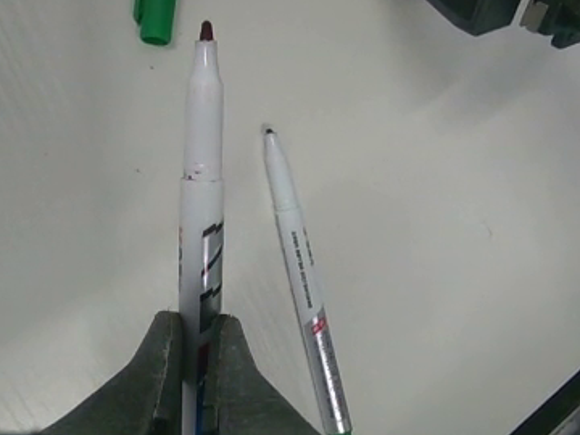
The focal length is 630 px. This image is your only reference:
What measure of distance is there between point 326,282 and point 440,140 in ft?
0.28

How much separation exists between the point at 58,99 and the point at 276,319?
0.11 meters

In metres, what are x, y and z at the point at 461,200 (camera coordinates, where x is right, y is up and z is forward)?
(0.077, 0.007, 0.295)

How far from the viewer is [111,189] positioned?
21.3 cm

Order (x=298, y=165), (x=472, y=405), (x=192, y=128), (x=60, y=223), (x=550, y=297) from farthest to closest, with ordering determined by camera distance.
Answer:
(x=550, y=297) > (x=472, y=405) > (x=298, y=165) > (x=60, y=223) > (x=192, y=128)

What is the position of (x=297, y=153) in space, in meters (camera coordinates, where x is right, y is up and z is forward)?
(0.002, 0.025, 0.251)

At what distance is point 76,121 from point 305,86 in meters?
0.09

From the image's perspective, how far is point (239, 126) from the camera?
23.8 centimetres

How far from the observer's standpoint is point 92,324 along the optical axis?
0.685ft

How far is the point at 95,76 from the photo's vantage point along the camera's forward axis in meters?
0.21

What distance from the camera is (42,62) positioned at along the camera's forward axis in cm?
20.2

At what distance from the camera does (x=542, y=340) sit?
32.2 cm

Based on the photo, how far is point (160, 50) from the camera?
0.730ft

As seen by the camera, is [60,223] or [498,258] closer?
[60,223]

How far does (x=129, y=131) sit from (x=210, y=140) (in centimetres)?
9.5

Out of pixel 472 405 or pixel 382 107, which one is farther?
pixel 472 405

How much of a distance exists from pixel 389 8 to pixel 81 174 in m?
0.15

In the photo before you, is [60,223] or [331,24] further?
[331,24]

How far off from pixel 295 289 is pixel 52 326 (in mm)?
92

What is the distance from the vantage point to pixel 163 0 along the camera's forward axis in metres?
0.21

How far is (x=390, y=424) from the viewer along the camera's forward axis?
274 mm

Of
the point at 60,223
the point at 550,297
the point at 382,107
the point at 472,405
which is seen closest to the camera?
the point at 60,223

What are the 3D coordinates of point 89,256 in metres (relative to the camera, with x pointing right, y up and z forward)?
(-0.068, -0.013, 0.209)
